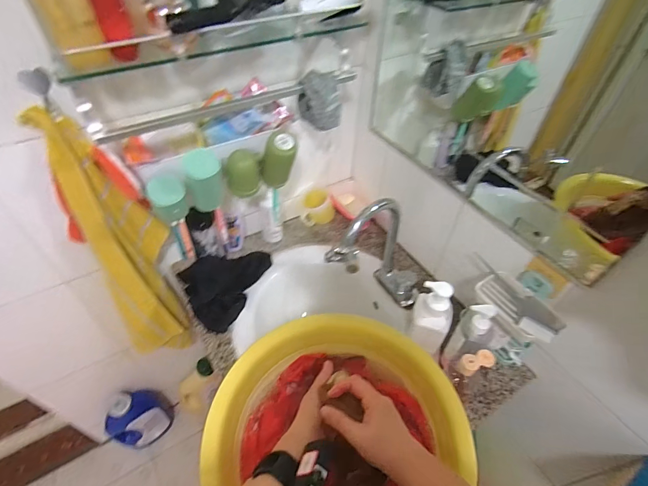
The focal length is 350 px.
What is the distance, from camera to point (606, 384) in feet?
2.36

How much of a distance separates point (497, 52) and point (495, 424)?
1049 millimetres

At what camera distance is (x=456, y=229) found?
794 mm

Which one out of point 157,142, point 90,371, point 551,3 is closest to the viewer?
point 157,142

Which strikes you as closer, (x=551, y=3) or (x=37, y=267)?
(x=37, y=267)

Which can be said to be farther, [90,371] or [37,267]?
[90,371]

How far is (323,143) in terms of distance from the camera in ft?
3.10

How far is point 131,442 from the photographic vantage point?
1.27m

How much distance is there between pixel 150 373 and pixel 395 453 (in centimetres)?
106.4

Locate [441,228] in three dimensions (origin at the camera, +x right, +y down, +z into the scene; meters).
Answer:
(0.283, -0.035, 0.850)

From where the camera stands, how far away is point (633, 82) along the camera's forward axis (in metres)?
1.66

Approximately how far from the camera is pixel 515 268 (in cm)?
68.3

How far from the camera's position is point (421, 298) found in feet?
2.43

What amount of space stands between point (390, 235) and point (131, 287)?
62.4 centimetres

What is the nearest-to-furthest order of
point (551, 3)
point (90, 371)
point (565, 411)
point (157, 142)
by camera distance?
1. point (157, 142)
2. point (565, 411)
3. point (551, 3)
4. point (90, 371)

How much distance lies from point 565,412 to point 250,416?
2.408ft

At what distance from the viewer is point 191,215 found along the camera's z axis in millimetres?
877

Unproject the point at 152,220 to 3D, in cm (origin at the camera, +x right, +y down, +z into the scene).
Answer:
(-37.2, -4.9, 76.2)

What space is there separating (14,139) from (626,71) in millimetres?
2355

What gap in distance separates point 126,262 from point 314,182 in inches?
20.40

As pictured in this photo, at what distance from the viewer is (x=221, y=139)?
28.03 inches

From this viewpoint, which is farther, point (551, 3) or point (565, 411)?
point (551, 3)

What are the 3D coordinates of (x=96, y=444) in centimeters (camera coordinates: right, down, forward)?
(-83.6, 74.1, 129.4)
